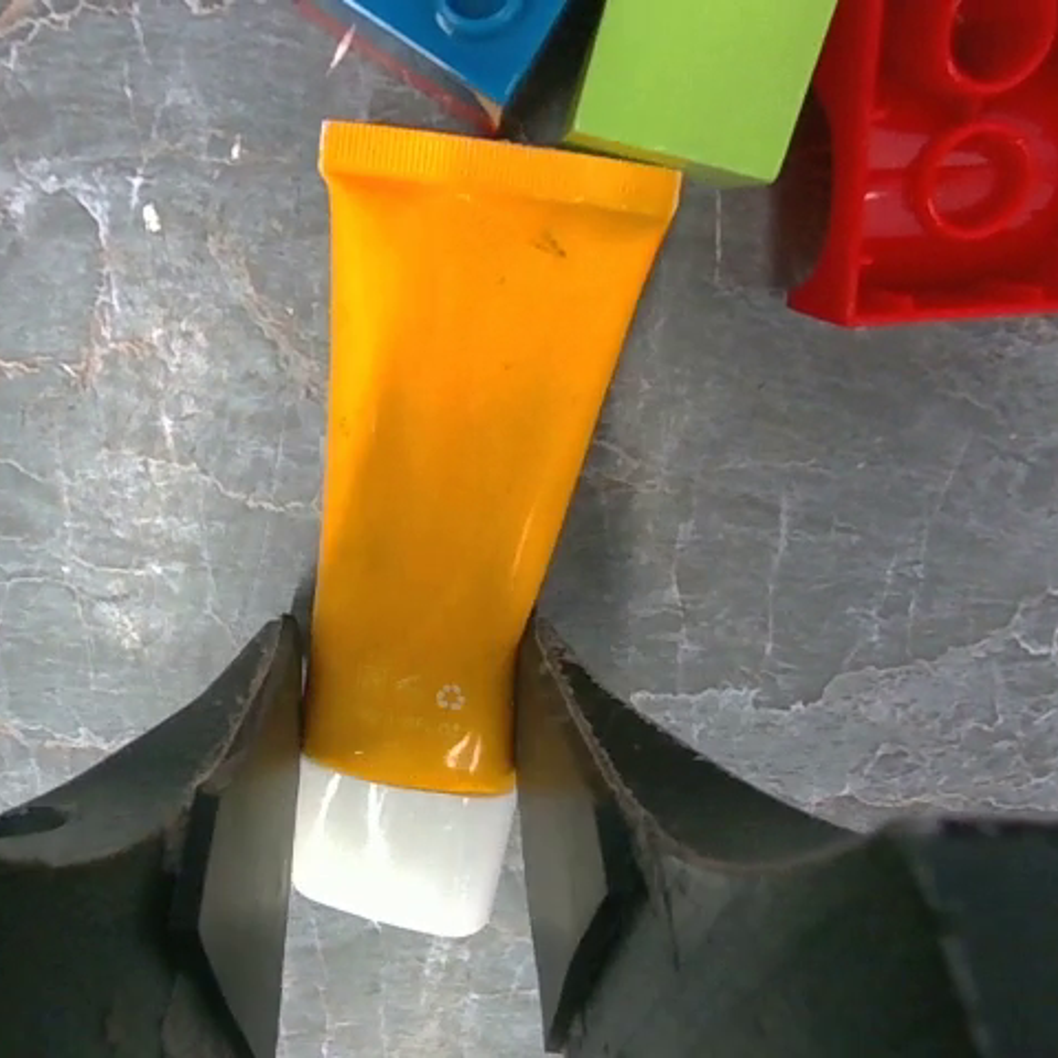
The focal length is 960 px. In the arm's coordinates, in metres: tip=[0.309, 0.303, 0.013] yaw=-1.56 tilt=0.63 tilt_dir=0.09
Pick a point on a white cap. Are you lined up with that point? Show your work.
White cap: at (402, 847)
Spot straight below the gripper: (410, 639)
Offset right in the picture ≈ -0.001 m
Offset up in the picture ≈ -0.028 m
Picture right, in the arm's axes = (cos(yaw), sin(yaw)) = (cos(-1.56), sin(-1.56)) = (0.011, -1.000)
Picture up, in the arm's axes = (-sin(yaw), cos(yaw)) = (1.000, 0.011)
Move = offset right · picture right + offset up · picture up = -0.001 · (0.011, -1.000) + (-0.028) · (1.000, 0.011) = (-0.028, 0.001) m
New position = tip + move = (0.309, 0.303) + (-0.028, 0.001) = (0.281, 0.304) m
Distance to move = √((-0.028)² + 0.001²) = 0.028 m
Lined up (within 0.02 m)? 0.028 ≥ 0.02, so no
